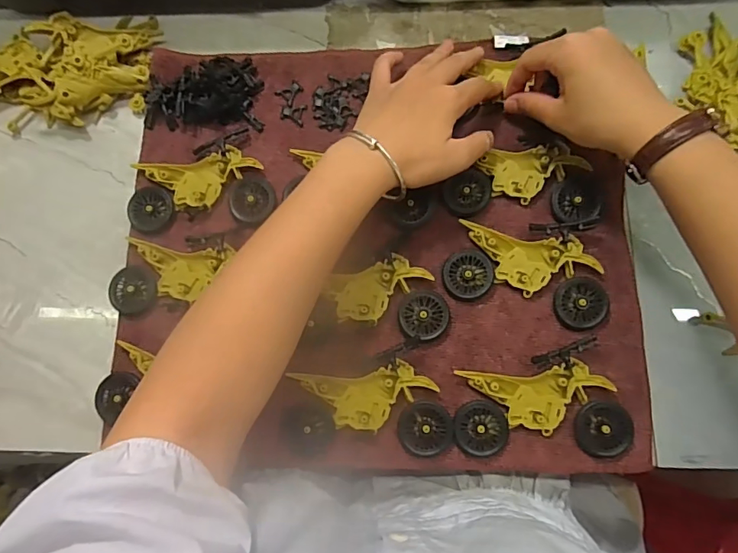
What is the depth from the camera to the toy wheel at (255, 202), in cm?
38.3
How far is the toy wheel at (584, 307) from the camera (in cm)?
35.3
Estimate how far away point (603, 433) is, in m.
0.329
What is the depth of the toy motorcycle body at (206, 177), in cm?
39.6
